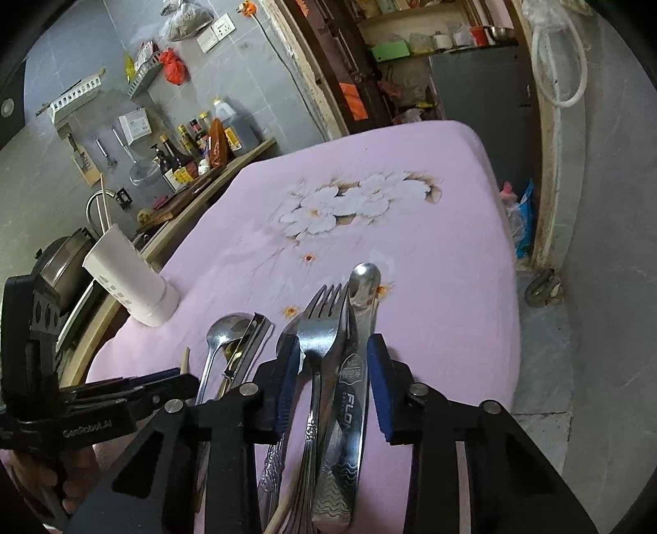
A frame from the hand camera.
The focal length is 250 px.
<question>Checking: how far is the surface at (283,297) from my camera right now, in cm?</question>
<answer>19.3 centimeters or so.</answer>
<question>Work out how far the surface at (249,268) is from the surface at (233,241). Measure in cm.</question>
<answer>It comes to 9.1 centimeters.</answer>
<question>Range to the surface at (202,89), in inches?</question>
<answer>I'd estimate 27.4 inches.</answer>
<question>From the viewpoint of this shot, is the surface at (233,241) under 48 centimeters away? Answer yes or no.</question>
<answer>Yes</answer>
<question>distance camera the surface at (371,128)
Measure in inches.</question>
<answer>Roughly 52.1 inches from the viewpoint.</answer>
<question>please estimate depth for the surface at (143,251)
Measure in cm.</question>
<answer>The camera is 53.1 centimeters from the surface at (143,251).</answer>
